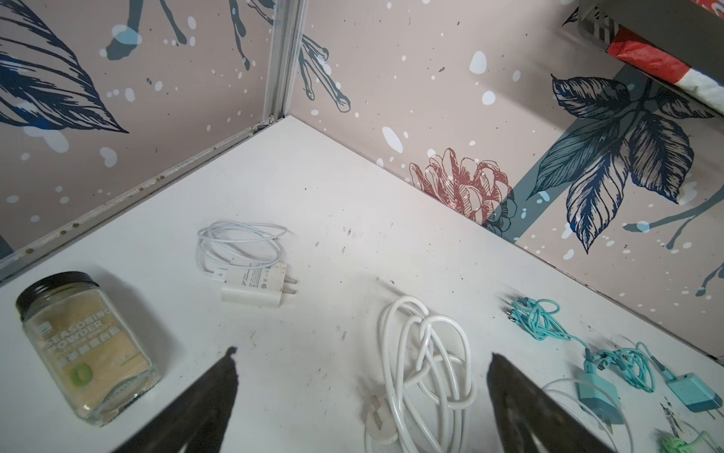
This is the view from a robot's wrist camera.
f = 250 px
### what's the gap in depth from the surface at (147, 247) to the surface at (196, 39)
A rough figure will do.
approx. 7 cm

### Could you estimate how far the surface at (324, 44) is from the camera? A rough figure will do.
approx. 51 cm

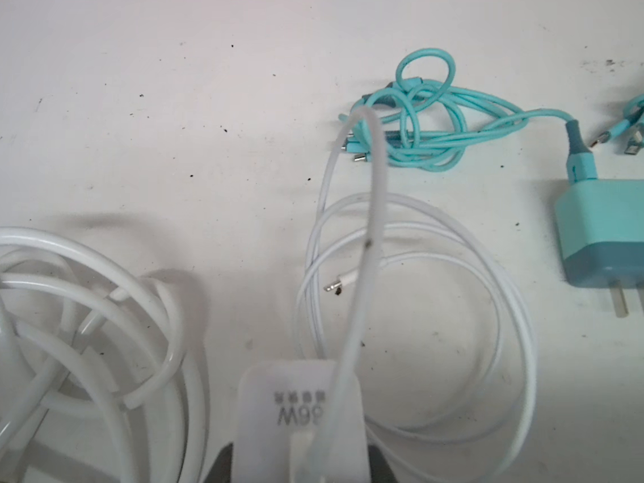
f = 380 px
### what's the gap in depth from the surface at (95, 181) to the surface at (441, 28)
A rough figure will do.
approx. 8 cm

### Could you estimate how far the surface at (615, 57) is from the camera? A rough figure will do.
approx. 29 cm

